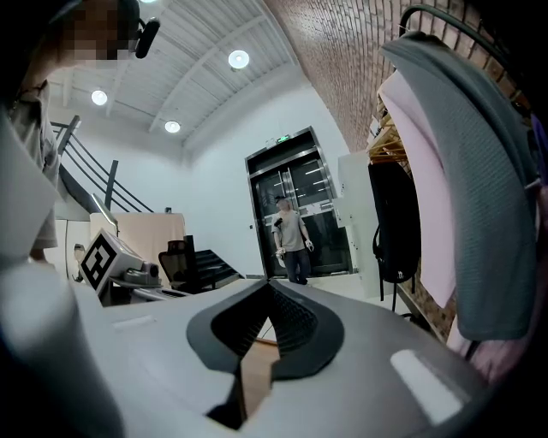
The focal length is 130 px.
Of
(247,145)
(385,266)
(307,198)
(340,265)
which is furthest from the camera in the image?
(247,145)

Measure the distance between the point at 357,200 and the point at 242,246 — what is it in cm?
279.1

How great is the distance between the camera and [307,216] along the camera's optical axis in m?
2.716

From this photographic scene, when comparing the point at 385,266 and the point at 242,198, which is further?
the point at 242,198

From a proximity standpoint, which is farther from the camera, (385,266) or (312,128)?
(312,128)

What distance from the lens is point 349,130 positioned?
5.561ft

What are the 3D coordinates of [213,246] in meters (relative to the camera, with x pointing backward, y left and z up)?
(-3.765, 1.834, -0.926)

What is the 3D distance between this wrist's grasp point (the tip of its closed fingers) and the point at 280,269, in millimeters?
3110

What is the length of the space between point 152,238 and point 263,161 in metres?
3.066

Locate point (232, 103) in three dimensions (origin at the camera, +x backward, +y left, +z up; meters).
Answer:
(-3.641, 1.442, 4.098)

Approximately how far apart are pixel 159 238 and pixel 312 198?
126.78 inches

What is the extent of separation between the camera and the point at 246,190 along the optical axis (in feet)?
10.793

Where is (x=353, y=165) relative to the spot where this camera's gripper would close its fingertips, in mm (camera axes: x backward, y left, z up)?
(-1314, -1025, 706)

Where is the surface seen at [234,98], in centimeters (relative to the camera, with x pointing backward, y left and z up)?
(-360.1, 138.9, 428.0)

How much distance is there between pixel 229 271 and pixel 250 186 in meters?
2.366

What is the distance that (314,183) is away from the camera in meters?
2.684

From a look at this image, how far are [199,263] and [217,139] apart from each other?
396.1 centimetres

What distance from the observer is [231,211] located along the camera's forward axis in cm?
348.0

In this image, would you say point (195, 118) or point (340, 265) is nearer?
point (340, 265)

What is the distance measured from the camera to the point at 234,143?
352.3cm

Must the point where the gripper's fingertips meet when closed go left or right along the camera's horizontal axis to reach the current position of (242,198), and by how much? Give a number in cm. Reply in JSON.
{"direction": "left", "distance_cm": 78.0}

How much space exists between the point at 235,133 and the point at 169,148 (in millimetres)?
3072

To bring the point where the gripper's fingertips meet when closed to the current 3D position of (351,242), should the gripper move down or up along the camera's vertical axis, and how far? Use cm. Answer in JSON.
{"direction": "down", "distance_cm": 42.0}

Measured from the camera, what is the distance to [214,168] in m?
3.867

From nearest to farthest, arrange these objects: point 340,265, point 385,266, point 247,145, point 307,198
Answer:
1. point 385,266
2. point 340,265
3. point 307,198
4. point 247,145

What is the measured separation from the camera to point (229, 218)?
349.7cm

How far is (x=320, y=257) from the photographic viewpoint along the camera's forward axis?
2.550 metres
